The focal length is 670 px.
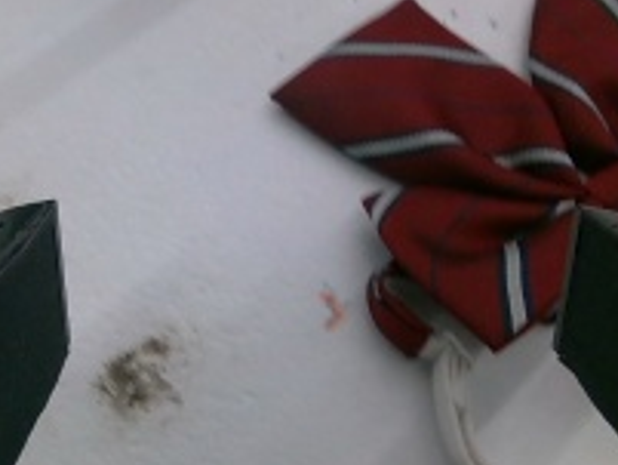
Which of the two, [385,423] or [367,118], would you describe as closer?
[385,423]

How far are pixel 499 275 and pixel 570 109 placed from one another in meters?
0.067

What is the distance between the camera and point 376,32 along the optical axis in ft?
0.726

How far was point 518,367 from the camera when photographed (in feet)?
0.593

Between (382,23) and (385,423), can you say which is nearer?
(385,423)

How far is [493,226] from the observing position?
185 mm

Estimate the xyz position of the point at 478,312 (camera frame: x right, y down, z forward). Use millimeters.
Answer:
(40, 19, 166)

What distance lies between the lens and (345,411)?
0.570 feet

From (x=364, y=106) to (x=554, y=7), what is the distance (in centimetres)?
8.2

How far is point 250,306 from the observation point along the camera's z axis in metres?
0.187

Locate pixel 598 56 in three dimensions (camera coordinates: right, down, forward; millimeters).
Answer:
(91, -56, 218)

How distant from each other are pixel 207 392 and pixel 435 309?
64mm

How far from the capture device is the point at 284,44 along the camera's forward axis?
0.770ft

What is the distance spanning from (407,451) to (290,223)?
0.071m

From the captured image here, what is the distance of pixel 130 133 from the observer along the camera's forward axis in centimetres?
21.6

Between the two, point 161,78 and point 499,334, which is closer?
point 499,334

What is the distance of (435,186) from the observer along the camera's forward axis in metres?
0.197

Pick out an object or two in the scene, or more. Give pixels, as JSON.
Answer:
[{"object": "bow tie", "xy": [551, 149]}]
